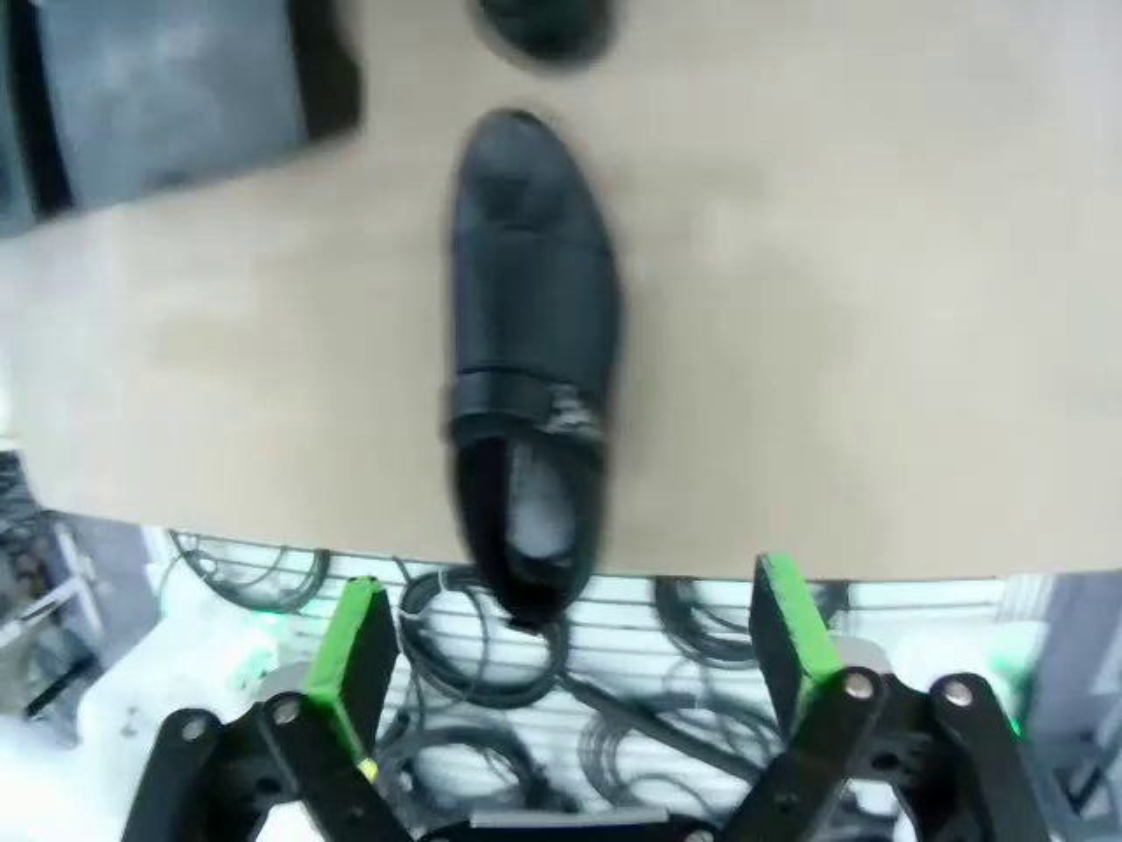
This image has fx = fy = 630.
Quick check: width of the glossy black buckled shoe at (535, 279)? Probably around 8.2 cm.
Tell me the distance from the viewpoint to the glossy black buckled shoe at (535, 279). Maybe 30.3 cm.
